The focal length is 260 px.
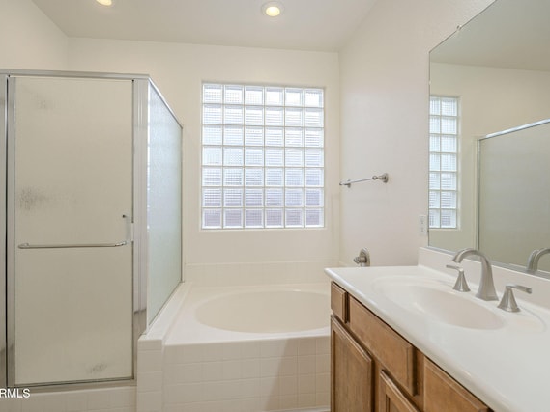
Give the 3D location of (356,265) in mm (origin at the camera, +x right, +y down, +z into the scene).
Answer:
(657, 488, 2134)

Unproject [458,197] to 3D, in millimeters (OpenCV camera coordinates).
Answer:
(818, -39, 1181)

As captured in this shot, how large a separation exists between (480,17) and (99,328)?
2.35 metres

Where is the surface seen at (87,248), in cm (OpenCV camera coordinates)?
(-105, 24, 143)

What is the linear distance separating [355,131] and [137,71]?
1.92 meters

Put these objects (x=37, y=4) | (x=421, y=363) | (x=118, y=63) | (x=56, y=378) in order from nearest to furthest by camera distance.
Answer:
(x=421, y=363)
(x=56, y=378)
(x=37, y=4)
(x=118, y=63)

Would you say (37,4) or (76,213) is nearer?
(76,213)

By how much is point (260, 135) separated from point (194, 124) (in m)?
0.59

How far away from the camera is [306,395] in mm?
1466

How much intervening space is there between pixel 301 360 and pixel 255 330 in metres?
0.75

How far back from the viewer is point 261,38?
2203 mm

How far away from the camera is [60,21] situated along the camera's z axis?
1982 millimetres

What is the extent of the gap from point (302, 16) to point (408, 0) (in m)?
0.77

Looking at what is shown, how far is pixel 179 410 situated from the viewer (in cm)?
137

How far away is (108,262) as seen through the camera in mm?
1433

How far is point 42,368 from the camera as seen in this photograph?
1380 mm

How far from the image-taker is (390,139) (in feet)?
5.51

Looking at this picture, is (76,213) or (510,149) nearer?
(510,149)

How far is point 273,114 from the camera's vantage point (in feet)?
8.02

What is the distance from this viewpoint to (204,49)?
2.30m

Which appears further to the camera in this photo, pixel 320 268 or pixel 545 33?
pixel 320 268

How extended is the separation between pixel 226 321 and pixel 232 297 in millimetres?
187

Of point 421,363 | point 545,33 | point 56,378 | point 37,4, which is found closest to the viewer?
point 421,363
